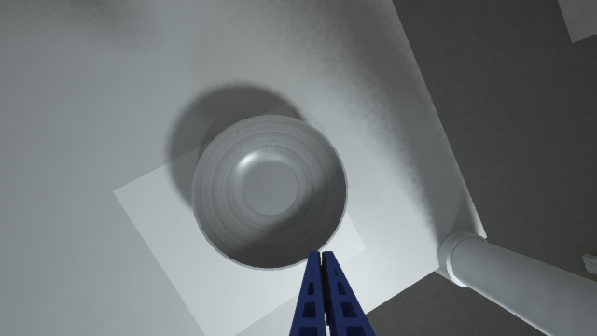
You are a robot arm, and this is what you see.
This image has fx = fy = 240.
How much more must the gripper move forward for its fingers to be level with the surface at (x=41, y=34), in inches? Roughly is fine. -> 10 in.
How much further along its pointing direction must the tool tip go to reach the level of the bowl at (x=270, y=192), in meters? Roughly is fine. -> About 0.21 m along the axis.
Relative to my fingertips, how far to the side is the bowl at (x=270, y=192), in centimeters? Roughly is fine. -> Estimate: 5 cm to the left.
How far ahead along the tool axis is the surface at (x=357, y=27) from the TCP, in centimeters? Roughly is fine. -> Close to 34 cm.
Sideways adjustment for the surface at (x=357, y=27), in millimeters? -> Should be 81 mm to the right.
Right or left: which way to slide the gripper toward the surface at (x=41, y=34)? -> Left, that's it.
